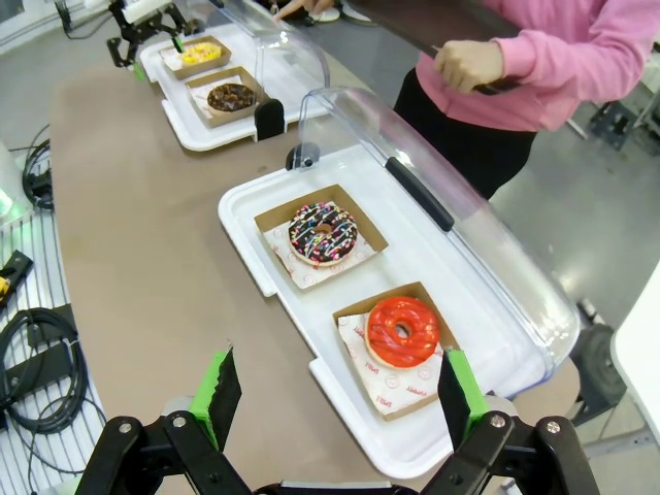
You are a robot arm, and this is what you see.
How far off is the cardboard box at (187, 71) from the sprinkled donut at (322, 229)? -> 515 mm
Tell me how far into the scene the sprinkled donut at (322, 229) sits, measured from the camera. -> 500 mm
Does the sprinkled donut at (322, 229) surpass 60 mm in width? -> yep
